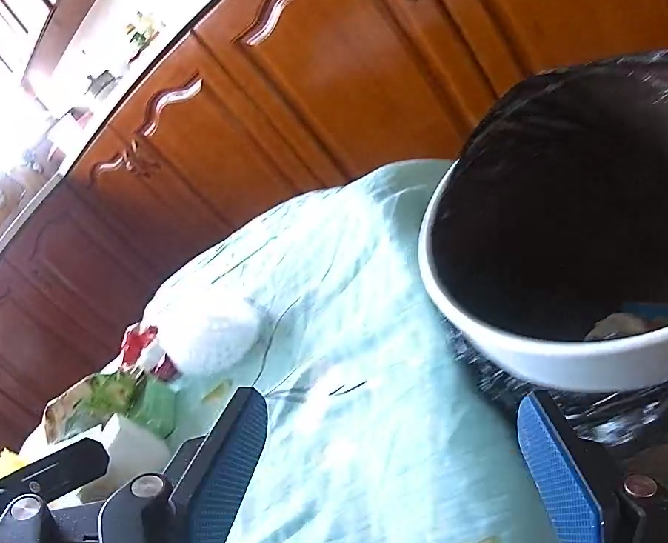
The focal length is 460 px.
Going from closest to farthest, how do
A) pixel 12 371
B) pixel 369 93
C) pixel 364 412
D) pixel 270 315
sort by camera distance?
pixel 364 412, pixel 270 315, pixel 369 93, pixel 12 371

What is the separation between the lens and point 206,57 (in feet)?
2.878

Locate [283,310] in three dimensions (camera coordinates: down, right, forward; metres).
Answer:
(0.030, -0.039, 0.345)

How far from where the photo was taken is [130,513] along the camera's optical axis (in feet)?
0.226

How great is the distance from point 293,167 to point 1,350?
110.2 cm

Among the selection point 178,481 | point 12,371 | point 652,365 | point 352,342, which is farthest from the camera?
point 12,371

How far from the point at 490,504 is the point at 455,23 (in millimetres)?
736

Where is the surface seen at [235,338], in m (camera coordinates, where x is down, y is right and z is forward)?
(0.049, -0.073, 0.326)

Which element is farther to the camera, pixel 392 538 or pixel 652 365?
pixel 392 538

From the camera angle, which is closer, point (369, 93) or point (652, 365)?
point (652, 365)

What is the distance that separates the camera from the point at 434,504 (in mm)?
160

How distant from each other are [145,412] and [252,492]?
0.136m

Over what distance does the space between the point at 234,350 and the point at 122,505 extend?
0.850 ft

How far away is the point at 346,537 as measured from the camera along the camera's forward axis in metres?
0.175

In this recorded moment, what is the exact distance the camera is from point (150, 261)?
161.1 cm

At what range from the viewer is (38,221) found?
1331mm

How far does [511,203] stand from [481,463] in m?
0.164

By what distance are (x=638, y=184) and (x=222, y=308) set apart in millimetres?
305

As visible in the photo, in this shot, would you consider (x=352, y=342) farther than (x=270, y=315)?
No

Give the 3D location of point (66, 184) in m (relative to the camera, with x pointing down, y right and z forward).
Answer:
(-0.310, -0.973, 1.421)

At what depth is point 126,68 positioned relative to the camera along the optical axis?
1.612 meters

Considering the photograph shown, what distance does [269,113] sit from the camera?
0.947m

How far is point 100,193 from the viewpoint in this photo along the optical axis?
4.581 feet
